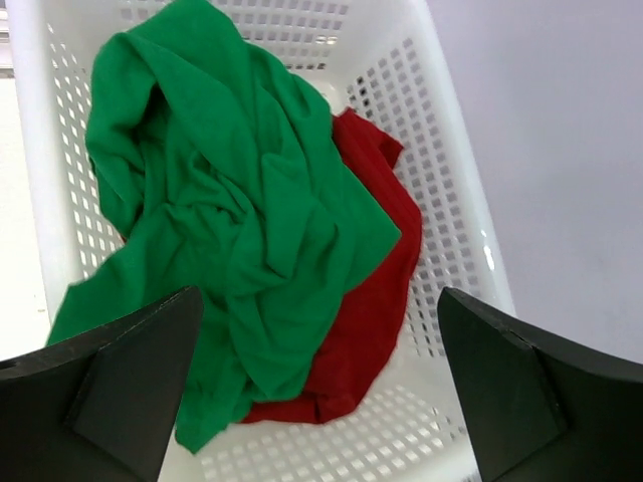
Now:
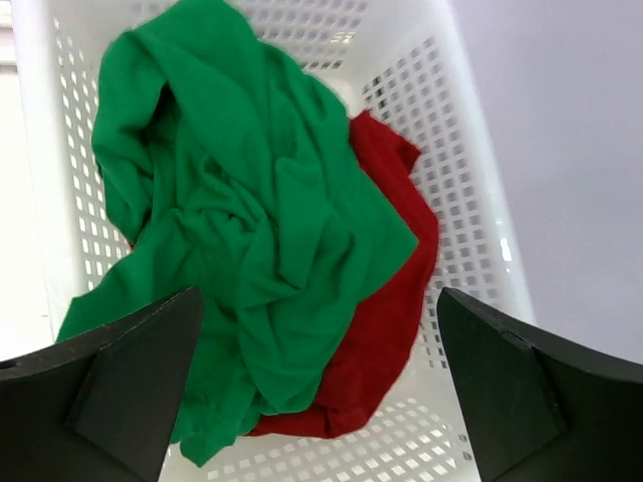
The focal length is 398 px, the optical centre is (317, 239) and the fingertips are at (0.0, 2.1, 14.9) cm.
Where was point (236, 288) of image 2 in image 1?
[226, 278]
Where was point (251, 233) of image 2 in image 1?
[239, 225]
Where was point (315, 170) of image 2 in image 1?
[300, 164]
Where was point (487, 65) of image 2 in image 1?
[464, 64]
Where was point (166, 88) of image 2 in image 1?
[156, 89]
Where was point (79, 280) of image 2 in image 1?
[75, 269]
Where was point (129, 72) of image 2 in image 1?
[119, 74]
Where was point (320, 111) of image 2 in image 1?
[304, 109]
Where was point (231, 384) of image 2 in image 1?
[223, 371]
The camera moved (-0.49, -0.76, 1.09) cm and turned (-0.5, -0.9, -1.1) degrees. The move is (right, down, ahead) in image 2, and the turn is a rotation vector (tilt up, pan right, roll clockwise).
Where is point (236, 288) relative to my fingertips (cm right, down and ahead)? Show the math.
Same point in image 1: (226, 278)
Lens distortion: small
With the camera's turn undone = (226, 278) rotated by (0.5, 0.9, 1.1) degrees = (232, 273)
Disparity in y = 273 - 288 = -15 px
Pixels from centre = 273 - 239 = 34 px
Depth = (focal length * move down - pixels from centre * move ahead) / disparity = (398 * (-0.76) - 34 * 1.09) / (-15) = (-302.48 - 37.06) / (-15) = -339.54 / (-15) = 22.6 cm
Right of the camera = (x - centre x) * depth / focal length = (236 - 317) * 22.6 / 398 = -4.6 cm
Down from the camera = (y - centre y) * depth / focal length = (288 - 239) * 22.6 / 398 = 2.8 cm
From the fingertips = (right, down, depth) - fingertips = (-4.6, 2.8, 22.6) - (0.0, 2.1, 14.9) = (-4.6, 0.7, 7.7) cm
Between the fingers? no
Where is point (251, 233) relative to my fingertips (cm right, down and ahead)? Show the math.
Same point in image 1: (239, 225)
Lens distortion: small
With the camera's turn undone = (239, 225) rotated by (0.5, 0.9, 1.1) degrees = (246, 220)
Disparity in y = 220 - 233 = -13 px
Pixels from centre = 220 - 239 = -19 px
Depth = (focal length * move down - pixels from centre * move ahead) / disparity = (398 * (-0.76) - (-19) * 1.09) / (-13) = (-302.48 - (-20.71)) / (-13) = -281.77 / (-13) = 21.7 cm
Right of the camera = (x - centre x) * depth / focal length = (251 - 317) * 21.7 / 398 = -3.6 cm
Down from the camera = (y - centre y) * depth / focal length = (233 - 239) * 21.7 / 398 = -0.3 cm
From the fingertips = (right, down, depth) - fingertips = (-3.6, -0.3, 21.7) - (0.0, 2.1, 14.9) = (-3.6, -2.4, 6.8) cm
Between the fingers? no
